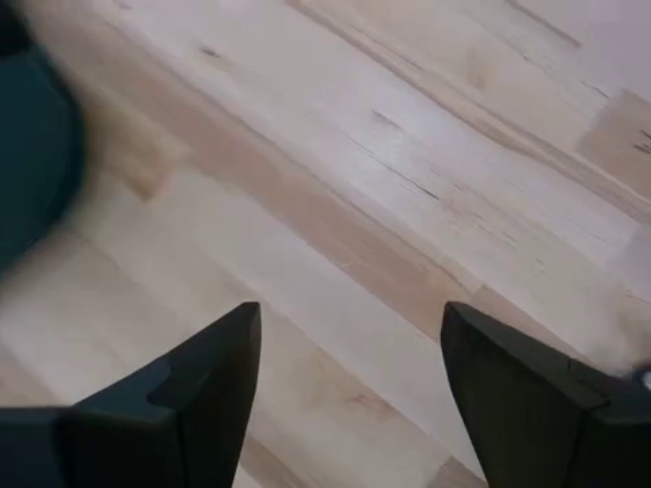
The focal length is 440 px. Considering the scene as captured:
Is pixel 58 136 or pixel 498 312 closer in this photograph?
pixel 498 312

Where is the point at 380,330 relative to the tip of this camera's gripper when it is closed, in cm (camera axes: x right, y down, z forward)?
(2.4, 3.0, 14.8)

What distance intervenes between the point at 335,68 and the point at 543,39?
0.396 feet

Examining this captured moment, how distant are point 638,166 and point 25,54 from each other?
39.8 centimetres

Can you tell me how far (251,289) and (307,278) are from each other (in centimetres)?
3.6

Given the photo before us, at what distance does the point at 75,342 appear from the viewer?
28.5 centimetres

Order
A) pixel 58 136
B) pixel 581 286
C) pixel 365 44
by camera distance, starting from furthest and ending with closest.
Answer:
pixel 58 136 → pixel 365 44 → pixel 581 286

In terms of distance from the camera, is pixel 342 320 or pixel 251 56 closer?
pixel 342 320

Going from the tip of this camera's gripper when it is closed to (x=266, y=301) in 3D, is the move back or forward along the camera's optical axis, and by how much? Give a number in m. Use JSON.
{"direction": "forward", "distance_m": 0.160}

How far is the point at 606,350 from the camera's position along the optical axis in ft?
0.79

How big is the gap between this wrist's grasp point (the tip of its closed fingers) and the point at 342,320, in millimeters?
154

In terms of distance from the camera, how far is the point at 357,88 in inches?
10.66

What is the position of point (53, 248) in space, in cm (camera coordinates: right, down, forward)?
(-18.6, 0.3, 29.3)

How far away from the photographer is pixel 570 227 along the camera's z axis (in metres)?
0.25

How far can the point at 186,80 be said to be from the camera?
0.946 feet

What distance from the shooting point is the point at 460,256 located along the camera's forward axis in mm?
254

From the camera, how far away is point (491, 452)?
0.08 m

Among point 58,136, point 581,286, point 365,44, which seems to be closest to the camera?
point 581,286

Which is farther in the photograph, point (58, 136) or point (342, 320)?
point (58, 136)

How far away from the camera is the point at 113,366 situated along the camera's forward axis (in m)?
0.28

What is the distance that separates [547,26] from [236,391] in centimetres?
27.3

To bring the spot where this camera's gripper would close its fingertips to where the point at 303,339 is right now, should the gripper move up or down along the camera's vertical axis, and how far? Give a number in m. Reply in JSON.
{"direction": "down", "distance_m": 0.038}

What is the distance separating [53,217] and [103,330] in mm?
80

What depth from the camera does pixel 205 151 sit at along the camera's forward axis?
282 mm

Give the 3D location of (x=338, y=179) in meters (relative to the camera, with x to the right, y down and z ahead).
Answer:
(0.008, -0.039, 0.268)

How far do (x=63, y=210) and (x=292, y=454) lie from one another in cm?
21.5

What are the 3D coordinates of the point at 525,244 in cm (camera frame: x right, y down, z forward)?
(11.2, 0.0, 25.0)
